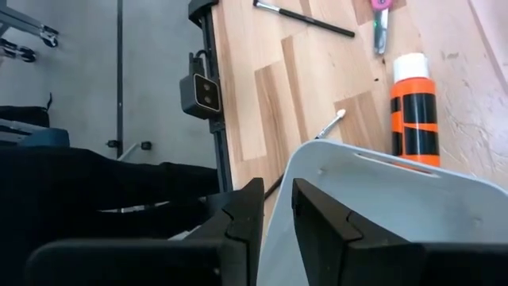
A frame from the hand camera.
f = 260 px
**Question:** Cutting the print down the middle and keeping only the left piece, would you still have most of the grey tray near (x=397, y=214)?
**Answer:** no

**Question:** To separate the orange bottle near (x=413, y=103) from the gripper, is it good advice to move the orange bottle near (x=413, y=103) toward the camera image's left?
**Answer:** no

